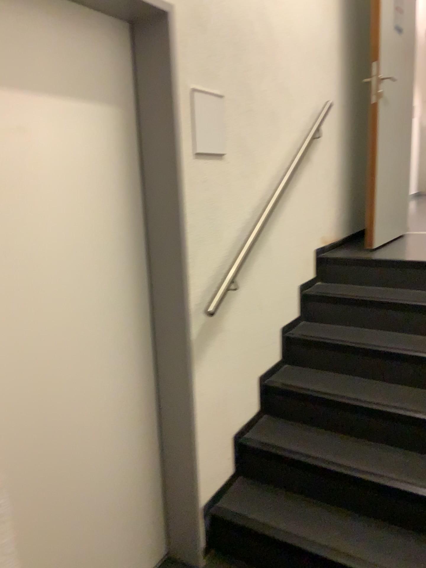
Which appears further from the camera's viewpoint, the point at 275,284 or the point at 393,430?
the point at 275,284

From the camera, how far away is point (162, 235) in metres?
1.60

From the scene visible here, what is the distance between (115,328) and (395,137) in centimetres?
274

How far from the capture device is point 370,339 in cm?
233

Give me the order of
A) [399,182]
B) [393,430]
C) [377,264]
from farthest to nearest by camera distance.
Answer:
[399,182] > [377,264] > [393,430]

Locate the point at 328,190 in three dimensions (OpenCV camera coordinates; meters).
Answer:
(0.76, -0.57, 3.07)

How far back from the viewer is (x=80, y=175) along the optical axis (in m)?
1.41

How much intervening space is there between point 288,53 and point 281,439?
6.10 ft

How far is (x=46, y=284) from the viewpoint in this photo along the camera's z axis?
4.37 feet

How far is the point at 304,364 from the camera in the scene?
7.97 ft

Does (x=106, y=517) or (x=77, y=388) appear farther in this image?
(x=106, y=517)

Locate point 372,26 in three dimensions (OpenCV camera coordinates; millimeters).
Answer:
(946, -1478, 2771)

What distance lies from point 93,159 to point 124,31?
461mm

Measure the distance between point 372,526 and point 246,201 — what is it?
138 cm

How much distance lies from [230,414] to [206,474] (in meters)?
0.28

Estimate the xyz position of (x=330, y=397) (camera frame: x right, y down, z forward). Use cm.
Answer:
(53, 54, 211)

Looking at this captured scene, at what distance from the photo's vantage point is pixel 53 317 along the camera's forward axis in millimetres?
1357

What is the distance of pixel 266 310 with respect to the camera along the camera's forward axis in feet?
7.66

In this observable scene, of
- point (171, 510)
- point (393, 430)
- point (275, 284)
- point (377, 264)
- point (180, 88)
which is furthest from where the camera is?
point (377, 264)

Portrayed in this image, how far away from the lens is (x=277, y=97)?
228 cm

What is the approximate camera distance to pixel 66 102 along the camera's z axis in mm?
1343

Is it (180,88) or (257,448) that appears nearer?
(180,88)

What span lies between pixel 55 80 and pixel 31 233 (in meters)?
0.43
